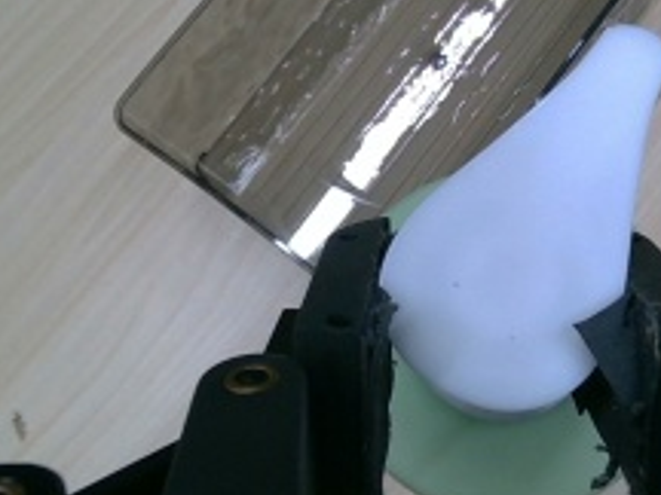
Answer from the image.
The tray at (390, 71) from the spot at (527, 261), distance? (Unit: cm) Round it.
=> Around 29 centimetres.
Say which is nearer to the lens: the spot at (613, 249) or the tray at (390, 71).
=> The spot at (613, 249).
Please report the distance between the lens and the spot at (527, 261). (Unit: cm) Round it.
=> Around 9 centimetres.
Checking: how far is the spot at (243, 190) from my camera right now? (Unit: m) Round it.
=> Around 0.37 metres.
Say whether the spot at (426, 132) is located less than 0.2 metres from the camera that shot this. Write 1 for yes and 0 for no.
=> 0
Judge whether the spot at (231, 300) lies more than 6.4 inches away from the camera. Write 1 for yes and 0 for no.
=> 1
